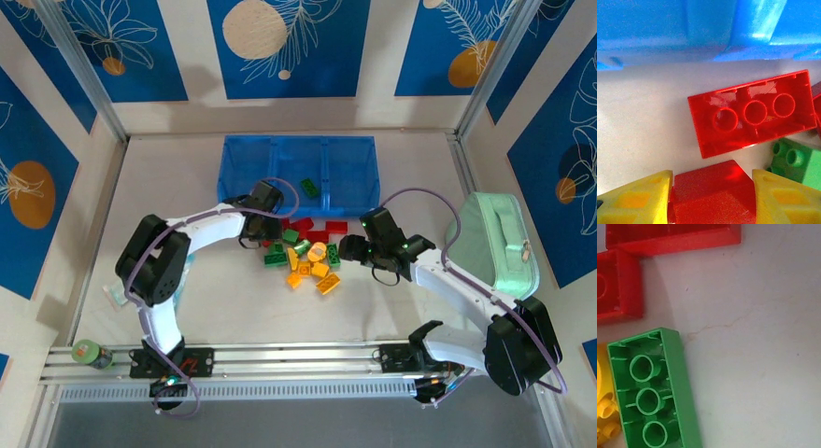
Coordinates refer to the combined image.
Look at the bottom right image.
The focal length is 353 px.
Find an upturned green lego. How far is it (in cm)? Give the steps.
Location: (652, 399)
Edges: (619, 406), (692, 392)
Span in pixels = √((692 - 619)² + (406 - 392)²) = 74 px
Actual span ≈ 3.6 cm
Depth = focal length × actual span / span in pixels = 353 × 3.6 / 74 = 17.2 cm
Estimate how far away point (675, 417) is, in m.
0.173
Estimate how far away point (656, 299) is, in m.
0.188
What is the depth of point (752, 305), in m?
0.169
